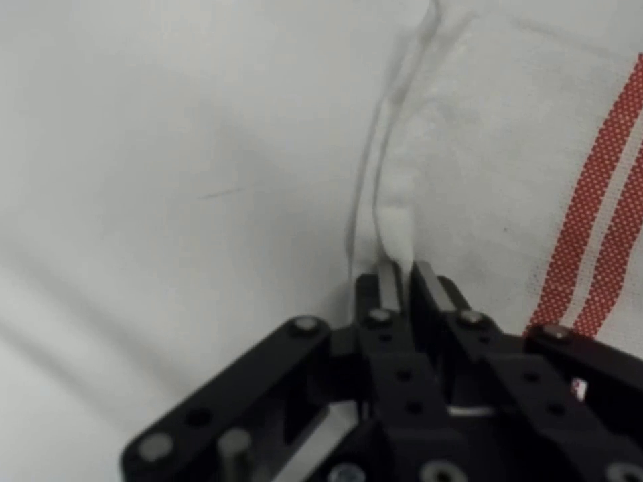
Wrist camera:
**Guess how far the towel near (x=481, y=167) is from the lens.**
Roughly 16.4 cm.

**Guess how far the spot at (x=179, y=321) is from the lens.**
Roughly 17.4 cm.

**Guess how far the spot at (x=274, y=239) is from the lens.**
Roughly 16.9 cm.

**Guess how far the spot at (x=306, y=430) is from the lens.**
Roughly 11.9 cm.

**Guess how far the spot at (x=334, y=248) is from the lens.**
Roughly 17.0 cm.

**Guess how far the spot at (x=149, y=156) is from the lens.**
Roughly 16.2 cm.

